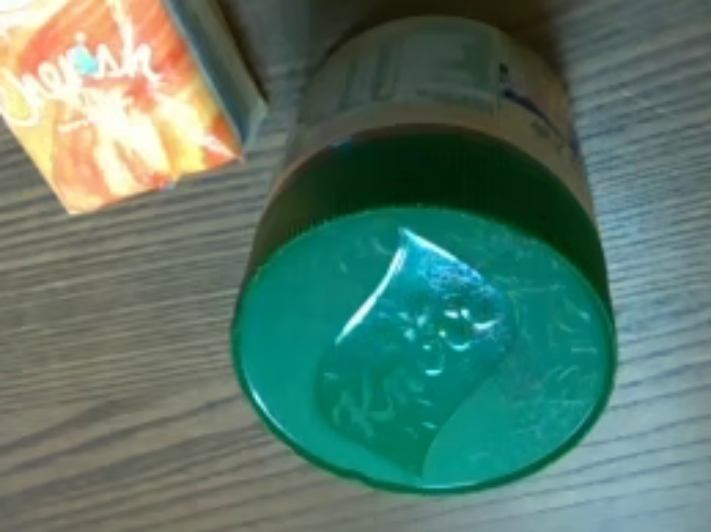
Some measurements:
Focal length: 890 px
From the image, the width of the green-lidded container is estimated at 5.7 cm.
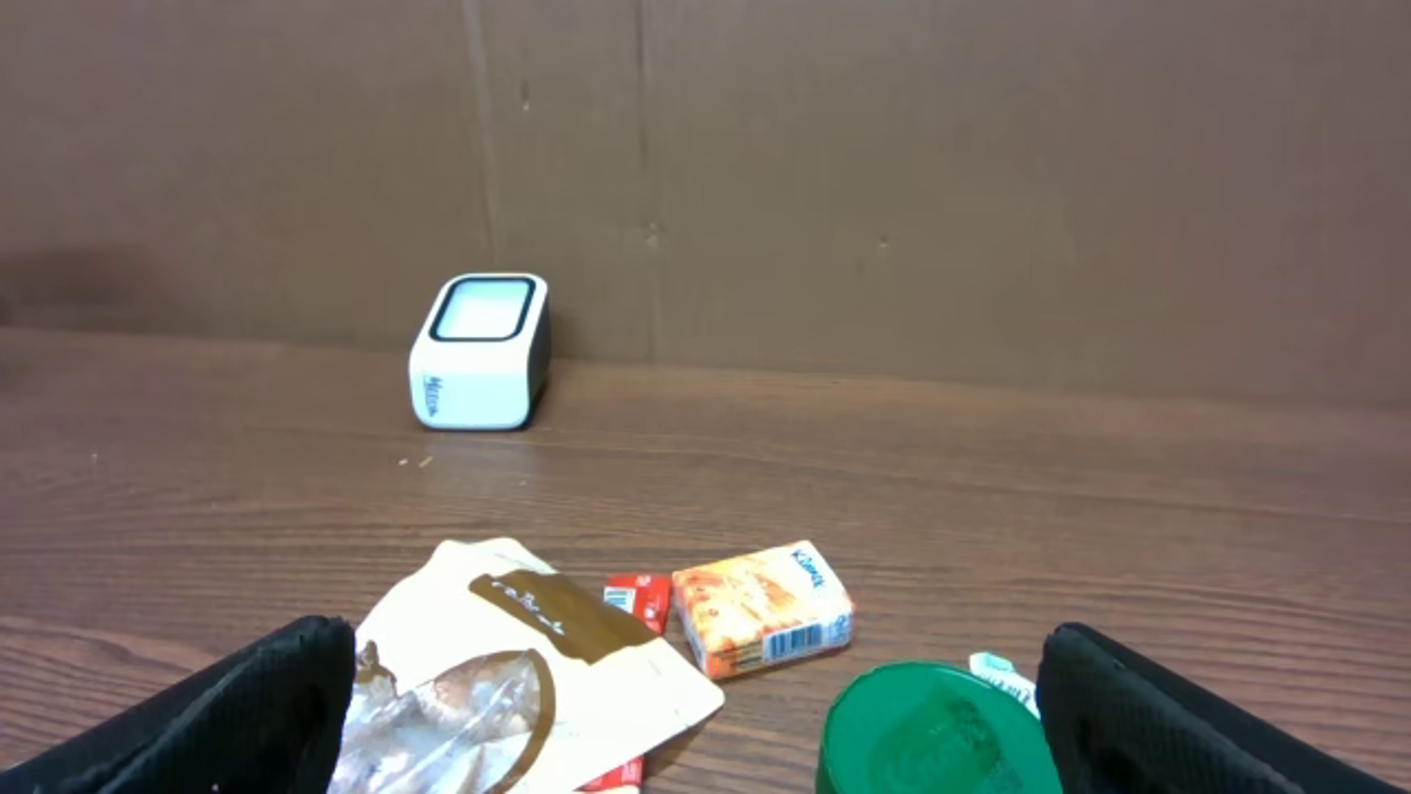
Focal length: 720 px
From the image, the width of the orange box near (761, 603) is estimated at 5.4 cm.
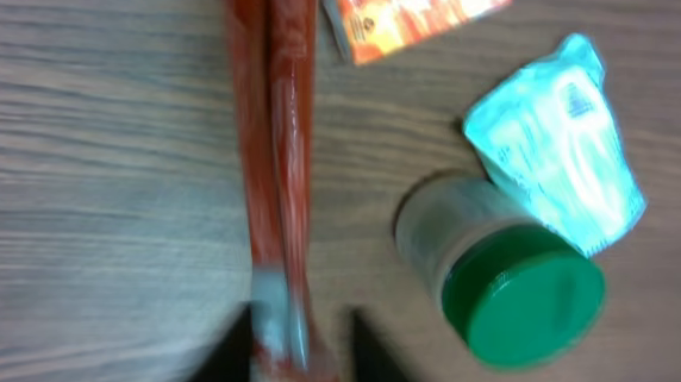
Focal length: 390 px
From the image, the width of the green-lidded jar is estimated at 6.1 cm.
